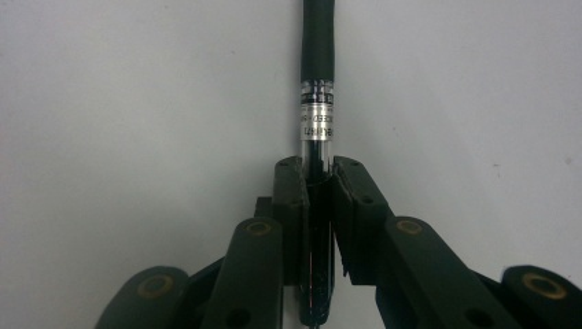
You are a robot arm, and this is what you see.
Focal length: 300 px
I need to know which of the spot at (x=361, y=236) and the spot at (x=416, y=162) is farther from the camera.
the spot at (x=416, y=162)
What's the distance to the black pen at (x=316, y=67) from the camera position?
approx. 8.4cm
From the camera's viewpoint, is the spot at (x=487, y=45) closer in than the spot at (x=173, y=48)?
no
From where this photo was taken, how far away is the spot at (x=511, y=173)?
approx. 14.4cm
